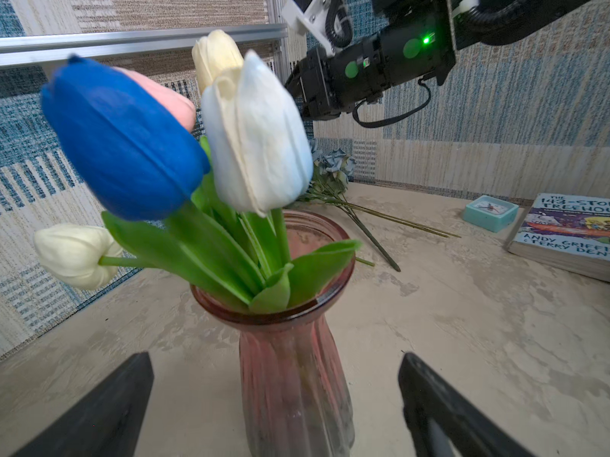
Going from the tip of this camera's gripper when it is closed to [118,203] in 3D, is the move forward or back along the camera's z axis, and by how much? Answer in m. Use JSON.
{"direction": "back", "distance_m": 0.031}

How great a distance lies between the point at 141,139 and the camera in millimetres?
60

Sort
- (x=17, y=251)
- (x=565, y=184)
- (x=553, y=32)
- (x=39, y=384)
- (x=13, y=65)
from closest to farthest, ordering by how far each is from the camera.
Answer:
(x=13, y=65) < (x=39, y=384) < (x=17, y=251) < (x=553, y=32) < (x=565, y=184)

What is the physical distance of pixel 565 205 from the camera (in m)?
0.521

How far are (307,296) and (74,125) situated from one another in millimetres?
98

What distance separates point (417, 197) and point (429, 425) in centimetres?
61.0

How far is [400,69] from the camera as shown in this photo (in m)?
0.274

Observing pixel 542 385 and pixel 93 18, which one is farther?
pixel 93 18

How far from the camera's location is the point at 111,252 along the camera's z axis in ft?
0.446

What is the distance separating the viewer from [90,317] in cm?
41.0

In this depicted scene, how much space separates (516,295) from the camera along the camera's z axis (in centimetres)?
39.6

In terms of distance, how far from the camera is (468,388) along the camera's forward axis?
30.1 centimetres

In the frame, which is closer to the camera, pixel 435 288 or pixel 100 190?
pixel 100 190

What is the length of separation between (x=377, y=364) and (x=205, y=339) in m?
0.234

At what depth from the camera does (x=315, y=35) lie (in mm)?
308

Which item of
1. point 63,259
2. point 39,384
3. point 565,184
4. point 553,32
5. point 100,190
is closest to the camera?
point 100,190

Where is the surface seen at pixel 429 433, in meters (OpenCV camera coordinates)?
(0.038, 0.061, 0.089)

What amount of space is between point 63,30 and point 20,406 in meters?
0.515

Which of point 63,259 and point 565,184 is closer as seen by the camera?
point 63,259

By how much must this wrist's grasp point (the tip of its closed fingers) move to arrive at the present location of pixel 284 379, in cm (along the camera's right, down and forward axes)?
(-0.1, 4.4, 7.5)

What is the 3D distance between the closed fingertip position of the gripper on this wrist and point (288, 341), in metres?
0.059

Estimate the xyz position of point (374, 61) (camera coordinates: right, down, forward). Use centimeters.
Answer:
(7.1, -16.6, 27.7)

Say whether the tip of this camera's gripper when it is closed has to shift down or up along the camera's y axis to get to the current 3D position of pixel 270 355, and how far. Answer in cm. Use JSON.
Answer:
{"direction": "down", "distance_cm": 2.6}

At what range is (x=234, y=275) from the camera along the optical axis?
12.1cm

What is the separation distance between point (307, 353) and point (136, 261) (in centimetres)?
11.5

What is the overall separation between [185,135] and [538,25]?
0.967ft

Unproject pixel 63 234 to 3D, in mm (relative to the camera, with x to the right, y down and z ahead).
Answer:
(-128, 3, 120)
